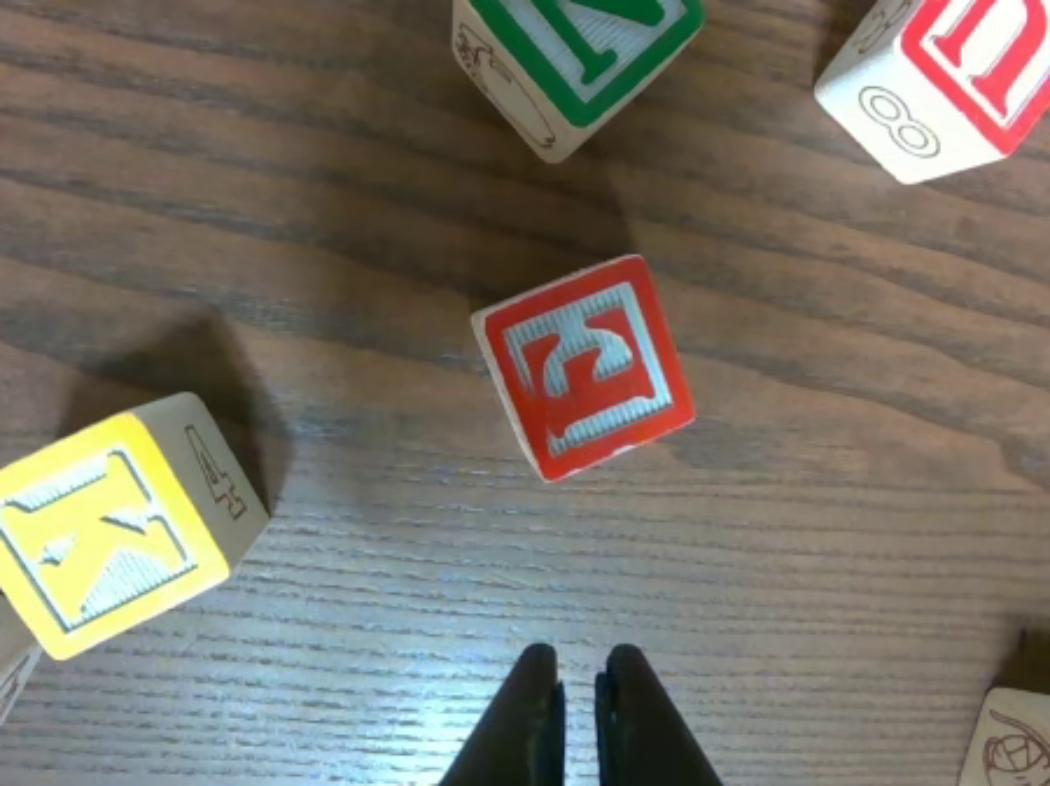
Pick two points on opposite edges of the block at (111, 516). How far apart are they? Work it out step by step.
Real size ≈ 2.9 cm
Endpoints: (72, 438), (159, 611)
Size in pixels = √((159 − 72)² + (611 − 438)²) = 194 px
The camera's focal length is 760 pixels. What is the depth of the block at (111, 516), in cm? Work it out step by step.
Depth = focal length × real size / size in pixels = 760 × 2.9 / 194 = 11.4 cm
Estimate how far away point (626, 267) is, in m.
0.124
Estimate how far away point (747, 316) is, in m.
0.160
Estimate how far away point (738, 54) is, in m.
0.152
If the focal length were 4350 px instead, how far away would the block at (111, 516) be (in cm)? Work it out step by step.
Depth = focal length × real size / size in pixels = 4350 × 2.9 / 194 = 65.0 cm
